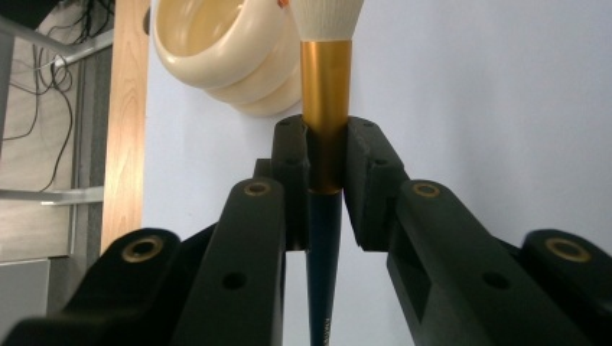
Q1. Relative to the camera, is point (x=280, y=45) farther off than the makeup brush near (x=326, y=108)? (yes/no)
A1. Yes

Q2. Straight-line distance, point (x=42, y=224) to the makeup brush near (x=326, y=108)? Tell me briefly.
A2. Best guess: 187.7cm.

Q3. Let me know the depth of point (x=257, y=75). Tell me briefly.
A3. It's 21.7cm away.

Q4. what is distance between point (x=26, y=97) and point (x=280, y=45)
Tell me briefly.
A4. Approximately 215.6cm.

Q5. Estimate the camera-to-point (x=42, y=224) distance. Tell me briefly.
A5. Maybe 147.0cm.

